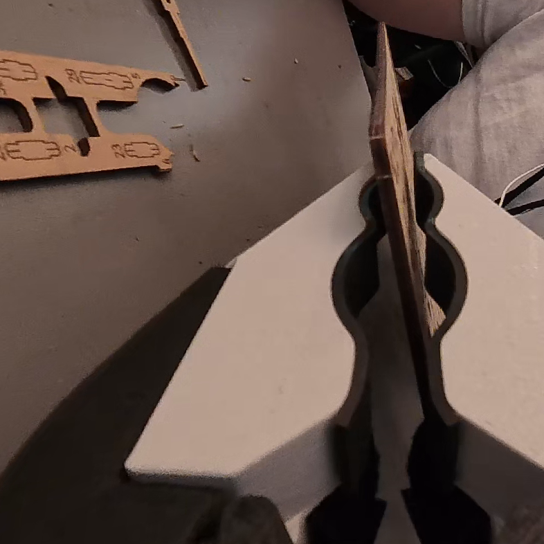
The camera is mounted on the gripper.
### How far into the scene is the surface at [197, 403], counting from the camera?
7.9 cm

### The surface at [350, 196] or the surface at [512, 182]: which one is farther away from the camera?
the surface at [512, 182]

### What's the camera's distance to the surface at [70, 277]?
12.9 cm

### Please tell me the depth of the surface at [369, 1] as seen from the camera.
38.4 cm

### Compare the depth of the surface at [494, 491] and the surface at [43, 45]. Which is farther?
the surface at [43, 45]

